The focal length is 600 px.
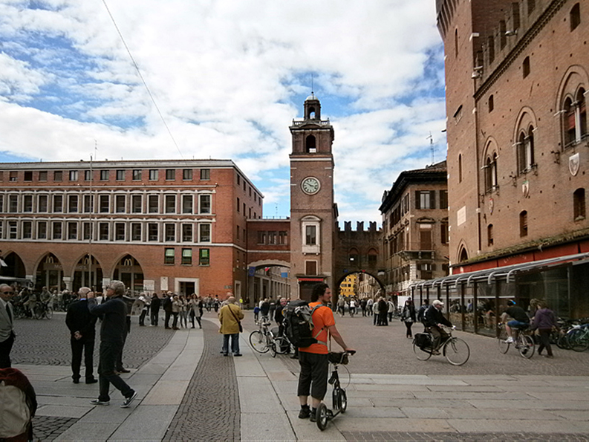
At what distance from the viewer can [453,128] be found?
41.9 meters

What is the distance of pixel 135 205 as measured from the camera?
65.3 metres

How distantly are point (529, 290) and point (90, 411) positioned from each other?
18.4m

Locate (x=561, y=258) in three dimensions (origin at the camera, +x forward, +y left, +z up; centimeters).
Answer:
(2038, -902, -125)

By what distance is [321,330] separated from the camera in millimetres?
7669

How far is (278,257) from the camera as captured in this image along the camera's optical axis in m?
68.9

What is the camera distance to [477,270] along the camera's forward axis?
34864 mm

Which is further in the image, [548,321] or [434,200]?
[434,200]

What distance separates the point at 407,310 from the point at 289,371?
24479mm

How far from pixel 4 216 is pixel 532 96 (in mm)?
59111

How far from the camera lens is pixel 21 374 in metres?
4.67

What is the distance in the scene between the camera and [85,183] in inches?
2611

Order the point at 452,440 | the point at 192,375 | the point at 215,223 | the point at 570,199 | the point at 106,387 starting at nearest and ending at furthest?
1. the point at 452,440
2. the point at 106,387
3. the point at 192,375
4. the point at 570,199
5. the point at 215,223

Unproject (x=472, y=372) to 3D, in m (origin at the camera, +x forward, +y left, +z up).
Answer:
(13.19, -3.88, -3.31)

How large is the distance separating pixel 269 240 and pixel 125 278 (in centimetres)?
1668

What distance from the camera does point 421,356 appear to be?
15866mm

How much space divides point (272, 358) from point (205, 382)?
4766 mm

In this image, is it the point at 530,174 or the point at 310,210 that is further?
the point at 310,210

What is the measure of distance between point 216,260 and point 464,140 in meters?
32.5

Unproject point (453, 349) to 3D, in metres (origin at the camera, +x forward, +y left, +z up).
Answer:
(14.51, -3.82, -3.09)

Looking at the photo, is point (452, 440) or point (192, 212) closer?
point (452, 440)

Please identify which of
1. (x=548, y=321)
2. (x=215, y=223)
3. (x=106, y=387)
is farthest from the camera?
(x=215, y=223)

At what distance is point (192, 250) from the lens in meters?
63.8
